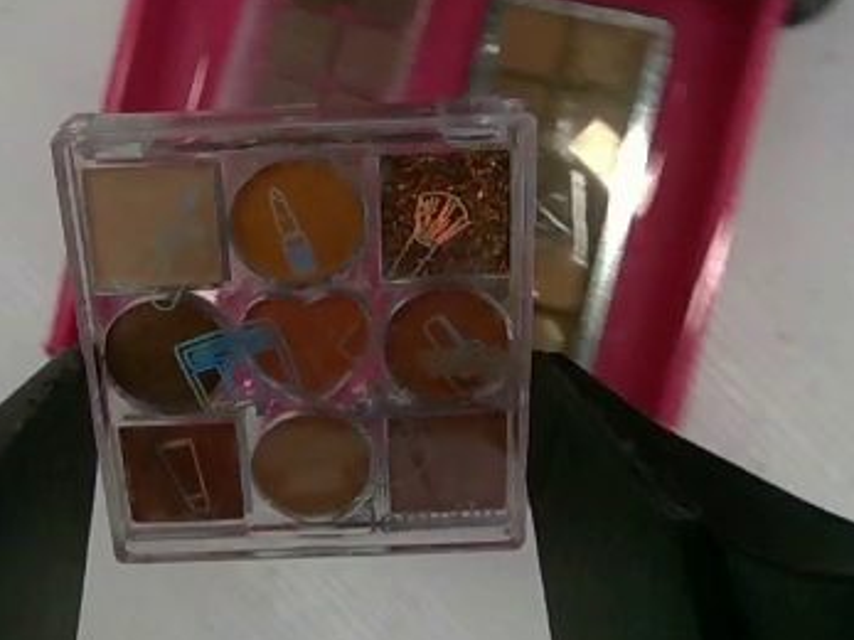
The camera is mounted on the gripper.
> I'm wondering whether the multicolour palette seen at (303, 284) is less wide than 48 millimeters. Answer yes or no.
No.
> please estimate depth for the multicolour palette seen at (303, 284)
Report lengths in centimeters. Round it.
Around 14 centimeters.
